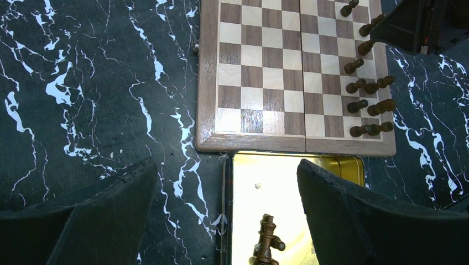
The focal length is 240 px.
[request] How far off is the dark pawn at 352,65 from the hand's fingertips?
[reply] Approximately 11.1 in.
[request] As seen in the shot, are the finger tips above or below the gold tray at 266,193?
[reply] The finger tips appear above the gold tray at 266,193 in the shot.
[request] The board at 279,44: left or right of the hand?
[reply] Should be right.
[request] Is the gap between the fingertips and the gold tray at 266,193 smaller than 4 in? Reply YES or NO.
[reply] NO.
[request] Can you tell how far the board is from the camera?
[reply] Maybe 13.2 in.
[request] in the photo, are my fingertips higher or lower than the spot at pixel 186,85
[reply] The fingertips are lower in the photo.
